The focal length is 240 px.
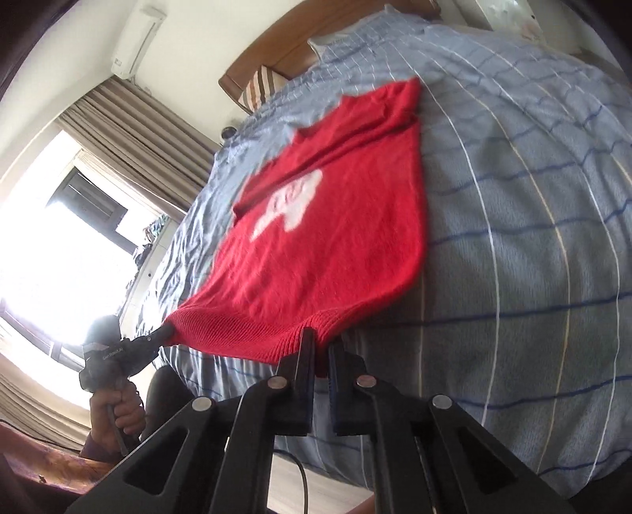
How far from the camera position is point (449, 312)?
131 mm

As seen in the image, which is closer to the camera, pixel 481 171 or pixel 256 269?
pixel 481 171

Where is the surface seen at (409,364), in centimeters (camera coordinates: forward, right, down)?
(13.2, 5.4, 5.7)

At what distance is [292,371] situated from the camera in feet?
0.29

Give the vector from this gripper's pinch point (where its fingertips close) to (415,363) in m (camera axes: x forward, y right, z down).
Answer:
(0.001, 0.057, 0.019)

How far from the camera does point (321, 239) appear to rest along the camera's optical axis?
220mm

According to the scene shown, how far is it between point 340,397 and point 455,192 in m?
0.16

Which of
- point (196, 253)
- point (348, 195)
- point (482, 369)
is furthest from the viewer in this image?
point (196, 253)

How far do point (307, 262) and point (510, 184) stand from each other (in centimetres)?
18.3

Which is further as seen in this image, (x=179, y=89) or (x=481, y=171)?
(x=179, y=89)

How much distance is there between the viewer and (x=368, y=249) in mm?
185

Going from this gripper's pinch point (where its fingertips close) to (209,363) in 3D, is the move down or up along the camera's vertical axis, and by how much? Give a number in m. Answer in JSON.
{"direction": "down", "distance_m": 0.081}

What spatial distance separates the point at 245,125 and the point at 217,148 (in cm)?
129.8

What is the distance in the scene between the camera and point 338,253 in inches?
7.89

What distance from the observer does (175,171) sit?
1.91m

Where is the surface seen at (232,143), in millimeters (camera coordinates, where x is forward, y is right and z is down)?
(1199, -502, -737)

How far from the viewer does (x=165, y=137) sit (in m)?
1.82

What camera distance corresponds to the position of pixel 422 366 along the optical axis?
0.13 m

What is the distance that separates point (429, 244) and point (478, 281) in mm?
45

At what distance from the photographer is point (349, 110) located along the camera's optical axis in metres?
0.37

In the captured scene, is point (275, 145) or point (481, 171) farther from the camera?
point (275, 145)

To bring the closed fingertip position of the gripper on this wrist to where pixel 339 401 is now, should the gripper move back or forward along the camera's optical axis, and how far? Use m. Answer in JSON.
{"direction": "back", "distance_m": 0.058}

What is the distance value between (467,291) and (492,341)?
3.5cm

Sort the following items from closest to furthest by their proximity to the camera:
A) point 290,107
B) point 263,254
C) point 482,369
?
1. point 482,369
2. point 263,254
3. point 290,107

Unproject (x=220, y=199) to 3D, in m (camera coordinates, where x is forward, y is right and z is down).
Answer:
(0.701, -0.314, -0.228)

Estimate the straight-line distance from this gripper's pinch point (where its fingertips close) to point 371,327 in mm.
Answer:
43

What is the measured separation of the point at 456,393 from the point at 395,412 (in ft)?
0.25
